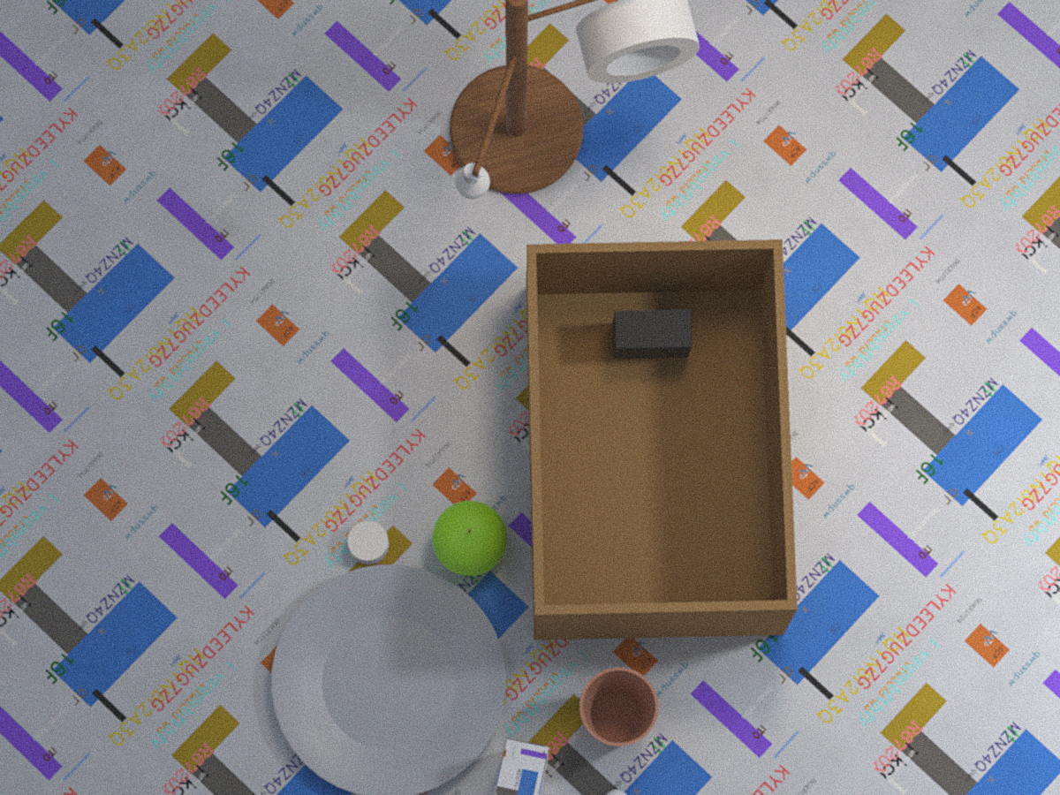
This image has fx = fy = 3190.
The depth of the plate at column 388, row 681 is 3.31 metres.
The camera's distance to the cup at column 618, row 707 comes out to 3.31 metres.
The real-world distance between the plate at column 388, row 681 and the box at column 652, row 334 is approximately 0.45 metres.
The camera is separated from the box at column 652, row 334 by 3.32 metres.
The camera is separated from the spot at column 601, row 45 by 3.13 metres.
